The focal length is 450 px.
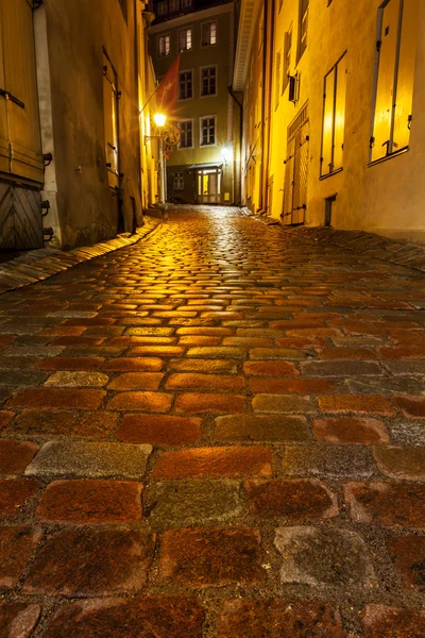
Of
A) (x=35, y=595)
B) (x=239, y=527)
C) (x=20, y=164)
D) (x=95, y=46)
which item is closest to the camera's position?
(x=35, y=595)

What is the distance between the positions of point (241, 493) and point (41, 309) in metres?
2.49

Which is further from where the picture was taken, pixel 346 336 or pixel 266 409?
pixel 346 336

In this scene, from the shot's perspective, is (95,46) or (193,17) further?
(193,17)

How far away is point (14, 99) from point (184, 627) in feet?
18.1

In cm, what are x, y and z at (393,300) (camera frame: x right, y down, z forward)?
(134, -14, 332)

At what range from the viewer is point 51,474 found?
4.00ft

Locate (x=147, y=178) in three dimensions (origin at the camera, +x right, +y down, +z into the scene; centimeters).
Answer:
(-264, -569, 1812)

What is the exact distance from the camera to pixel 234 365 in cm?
205

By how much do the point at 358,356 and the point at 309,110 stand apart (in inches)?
385

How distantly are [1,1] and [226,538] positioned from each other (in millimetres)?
5671

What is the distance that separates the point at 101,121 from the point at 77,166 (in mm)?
1984

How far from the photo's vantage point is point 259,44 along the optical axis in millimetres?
19031

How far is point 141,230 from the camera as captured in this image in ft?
37.0

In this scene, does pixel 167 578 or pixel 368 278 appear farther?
pixel 368 278

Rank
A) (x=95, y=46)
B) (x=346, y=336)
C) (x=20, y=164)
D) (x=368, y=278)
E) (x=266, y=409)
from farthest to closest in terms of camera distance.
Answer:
(x=95, y=46)
(x=20, y=164)
(x=368, y=278)
(x=346, y=336)
(x=266, y=409)

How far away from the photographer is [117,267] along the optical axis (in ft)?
18.0

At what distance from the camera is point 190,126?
29.6m

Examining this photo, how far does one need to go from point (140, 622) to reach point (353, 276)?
401cm

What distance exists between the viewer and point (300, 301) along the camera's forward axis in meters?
3.38

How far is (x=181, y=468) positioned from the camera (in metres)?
1.25

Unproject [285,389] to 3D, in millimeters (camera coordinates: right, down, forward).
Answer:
(288, 280, 1777)

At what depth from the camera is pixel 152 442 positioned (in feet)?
4.55
